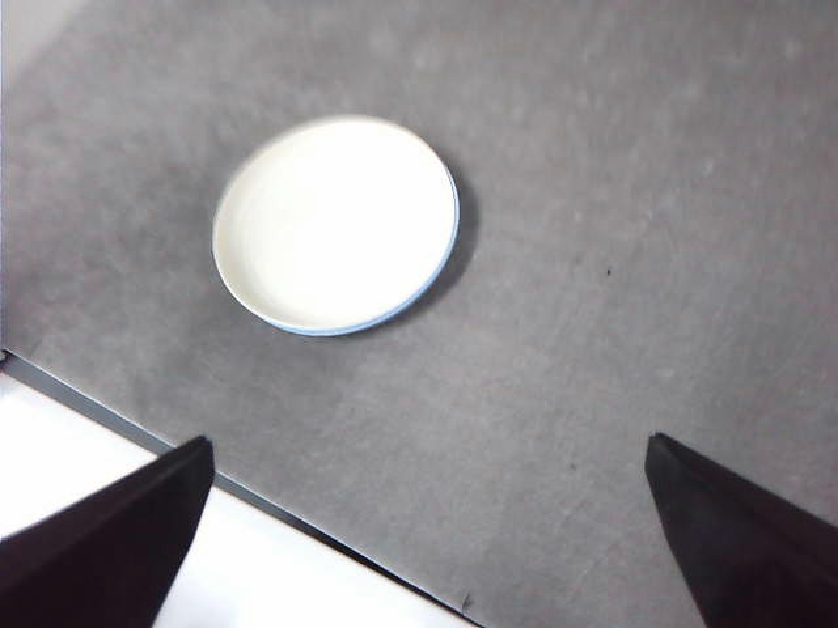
> how much left or right till im lined up with the white plate seen at (335, 228)
(in centimetres) Answer in JSON. Positive means right.
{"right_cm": -8.1}
> Estimate how much forward motion is left before the fingertips draw level with the white plate seen at (335, 228). (in centimetres) Answer in JSON.
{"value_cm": 39.7}
